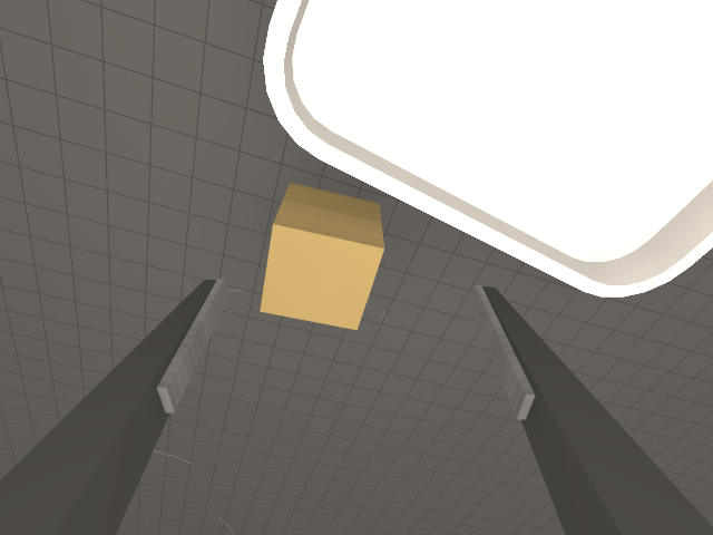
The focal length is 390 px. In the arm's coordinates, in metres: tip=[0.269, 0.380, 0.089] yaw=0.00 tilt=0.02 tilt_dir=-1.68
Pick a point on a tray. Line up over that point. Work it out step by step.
Tray: at (517, 122)
Where the gripper would land: (350, 288)
Gap right in the image ≈ 0.048 m
Gap up in the image ≈ 0.043 m
Image right, in the arm's axes = (cos(yaw), sin(yaw)) = (cos(0.00), sin(0.00)) = (1.000, 0.000)
Image up, in the arm's axes = (-sin(yaw), cos(yaw)) = (0.000, 1.000)
Move = gap right × image right + gap up × image up = 0.048 × (1.000, 0.000) + 0.043 × (0.000, 1.000) = (0.048, 0.043) m
Goal = tip + move = (0.269, 0.380) + (0.048, 0.043) = (0.317, 0.423) m
Length of the move = √(0.048² + 0.043²) = 0.064 m
Lined up before moving (within 0.02 m)? 0.064 ≥ 0.02, so no
